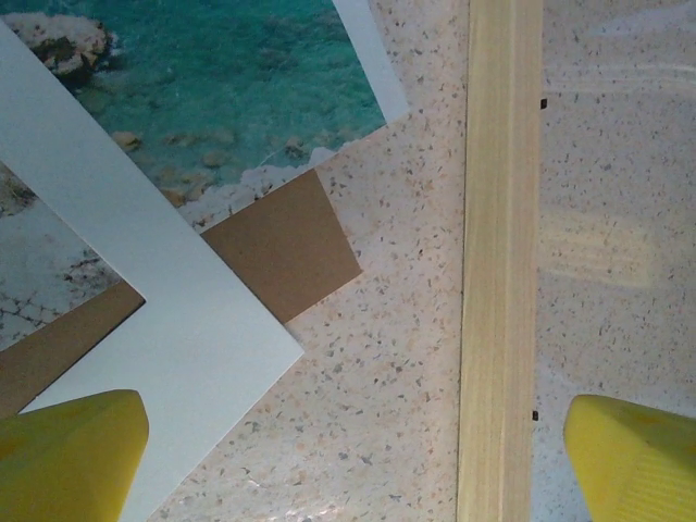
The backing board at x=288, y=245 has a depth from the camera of 15.1 centimeters.
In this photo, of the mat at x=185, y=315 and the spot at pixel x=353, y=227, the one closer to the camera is the mat at x=185, y=315.
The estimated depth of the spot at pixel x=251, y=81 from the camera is 14.3 centimeters.
